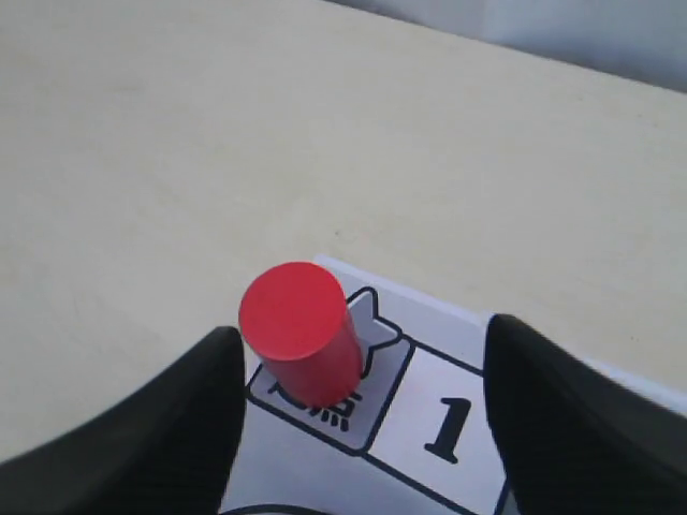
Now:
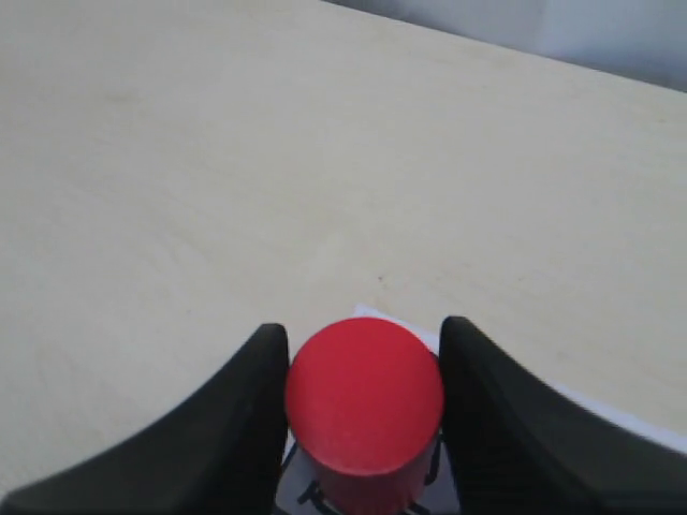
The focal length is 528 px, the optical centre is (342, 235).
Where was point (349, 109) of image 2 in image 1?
[322, 94]
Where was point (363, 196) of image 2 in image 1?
[328, 168]
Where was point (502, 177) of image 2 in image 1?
[441, 150]
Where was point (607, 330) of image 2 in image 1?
[506, 269]
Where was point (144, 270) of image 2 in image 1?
[155, 229]
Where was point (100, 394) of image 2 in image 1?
[124, 320]
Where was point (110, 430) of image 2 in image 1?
[132, 345]
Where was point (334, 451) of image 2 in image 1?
[271, 338]
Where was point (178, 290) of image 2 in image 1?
[181, 244]
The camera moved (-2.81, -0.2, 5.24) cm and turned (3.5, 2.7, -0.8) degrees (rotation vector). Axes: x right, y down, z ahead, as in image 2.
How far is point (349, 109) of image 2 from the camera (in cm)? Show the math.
Match in image 1: (322, 94)
Lens distortion: small
Without the rotation = (322, 94) rotated by (-3.5, -2.7, 0.8) degrees = (299, 127)
Disparity in x = 299 - 349 = -50 px
Pixels from centre = 299 - 342 = -43 px
Depth = (focal length * move right - pixels from centre * move ahead) / disparity = (528 * (-2.81) - (-43) * 5.24) / (-50) = (-1483.68 - (-225.32)) / (-50) = -1258.36 / (-50) = 25.2 cm
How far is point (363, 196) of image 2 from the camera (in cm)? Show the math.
Match in image 1: (328, 168)
Lens distortion: small
Without the rotation = (328, 168) rotated by (-3.5, -2.7, 0.8) degrees = (304, 200)
Disparity in x = 304 - 363 = -59 px
Pixels from centre = 304 - 342 = -38 px
Depth = (focal length * move right - pixels from centre * move ahead) / disparity = (528 * (-2.81) - (-38) * 5.24) / (-59) = (-1483.68 - (-199.12)) / (-59) = -1284.56 / (-59) = 21.8 cm
